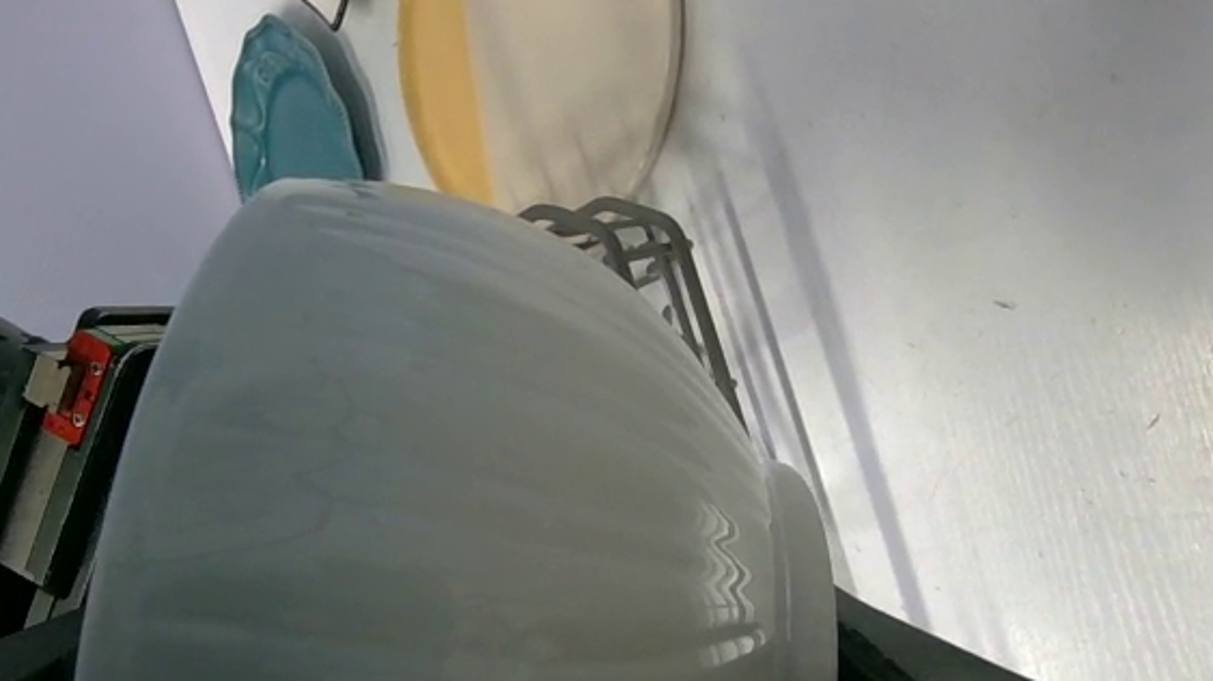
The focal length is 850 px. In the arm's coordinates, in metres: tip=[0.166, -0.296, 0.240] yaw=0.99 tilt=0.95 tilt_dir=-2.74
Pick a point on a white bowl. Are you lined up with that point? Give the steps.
White bowl: pixel (459, 645)
Going straight down, the gripper lands at: (1034, 331)
Error right in the picture ~ 0.050 m, after correcting for the viewing angle (in raw pixels, the point is left of the landing spot)
Error up in the picture ~ 0.029 m, after correcting for the viewing angle (in raw pixels, the point is below the landing spot)
Picture right, in the arm's axes = (cos(yaw), sin(yaw)) = (cos(0.99), sin(0.99)) = (0.549, 0.836)
Picture up, in the arm's axes = (-sin(yaw), cos(yaw)) = (-0.836, 0.549)
Move = error right * picture right + error up * picture up = 0.050 * (0.549, 0.836) + 0.029 * (-0.836, 0.549) = (0.003, 0.058) m
Goal = tip + move = (0.166, -0.296) + (0.003, 0.058) = (0.169, -0.238) m
Distance to move = sqrt(0.003**2 + 0.058**2) = 0.058 m
Lined up (within 0.02 m)? 0.058 >= 0.02, so no
